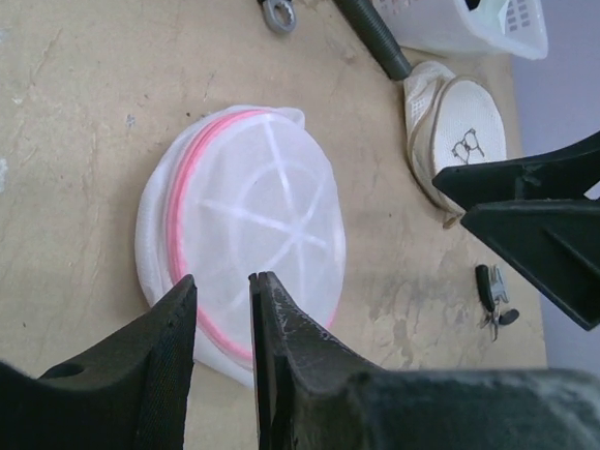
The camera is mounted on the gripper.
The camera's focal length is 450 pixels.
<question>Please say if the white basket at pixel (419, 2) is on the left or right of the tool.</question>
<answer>right</answer>
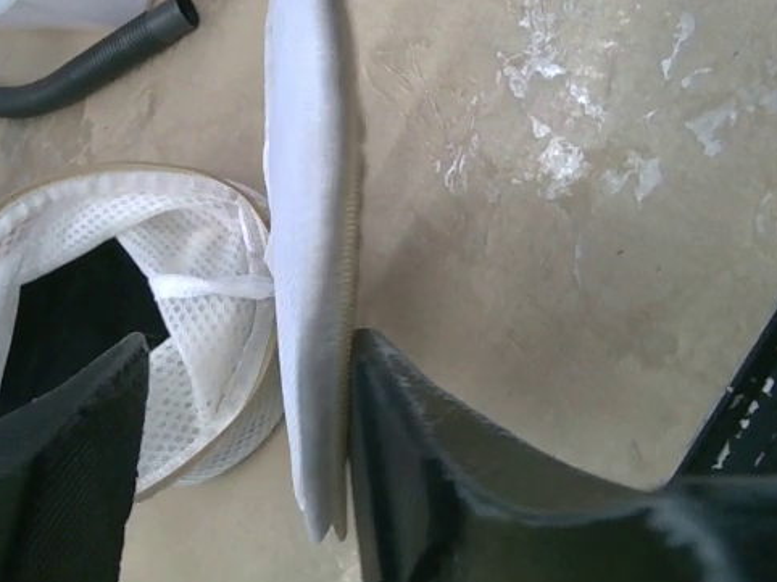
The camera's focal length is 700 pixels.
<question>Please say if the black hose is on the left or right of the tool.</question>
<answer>left</answer>
